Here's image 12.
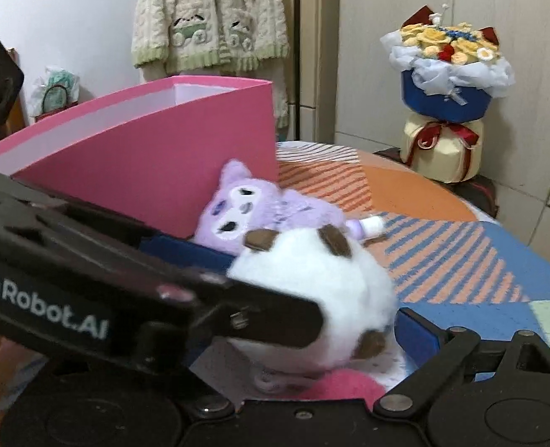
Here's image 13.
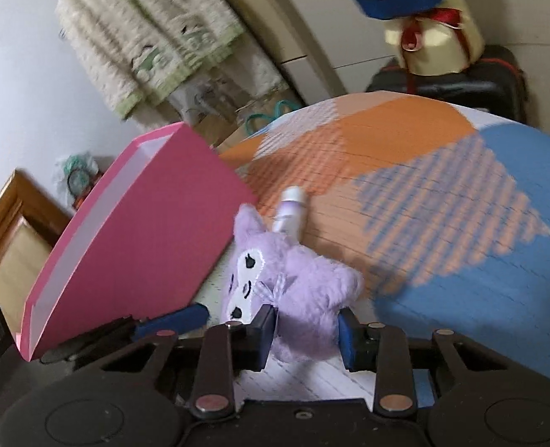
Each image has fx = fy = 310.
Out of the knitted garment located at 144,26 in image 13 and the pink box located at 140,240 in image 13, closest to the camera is the pink box.
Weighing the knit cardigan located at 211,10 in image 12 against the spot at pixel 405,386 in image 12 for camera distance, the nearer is the spot at pixel 405,386 in image 12.
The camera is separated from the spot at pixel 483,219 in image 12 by 28.5 cm.
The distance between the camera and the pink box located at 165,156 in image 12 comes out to 21.5 cm.
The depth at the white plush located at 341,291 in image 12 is 11.6 cm.
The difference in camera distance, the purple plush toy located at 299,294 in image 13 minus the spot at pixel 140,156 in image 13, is -28.1 cm.
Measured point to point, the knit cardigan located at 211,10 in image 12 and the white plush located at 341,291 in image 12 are 107.0 cm apart.
